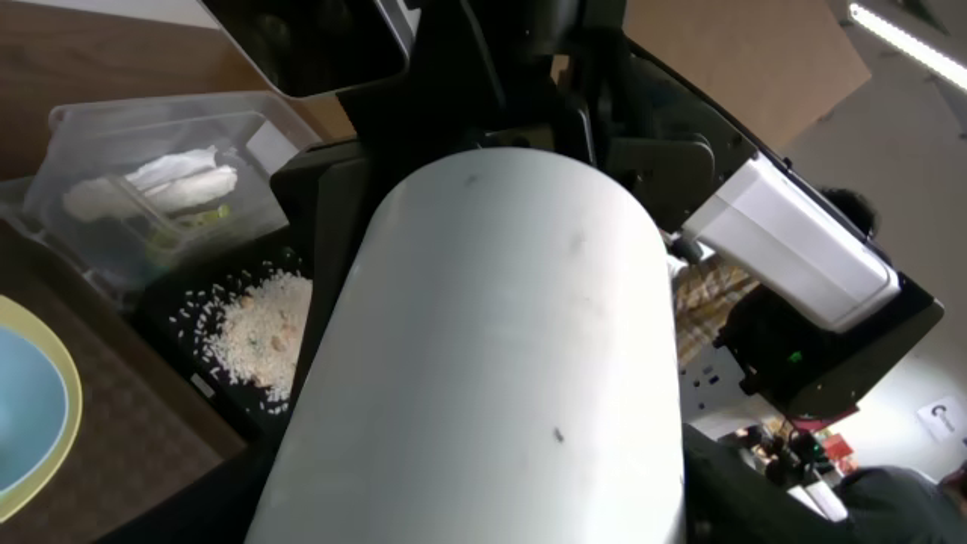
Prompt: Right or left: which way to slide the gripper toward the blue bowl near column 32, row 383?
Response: Left.

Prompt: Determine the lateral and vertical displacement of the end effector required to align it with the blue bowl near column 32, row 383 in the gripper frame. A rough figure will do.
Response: 11 inches to the left, 5 inches down.

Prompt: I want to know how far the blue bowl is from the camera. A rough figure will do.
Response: 12 inches.

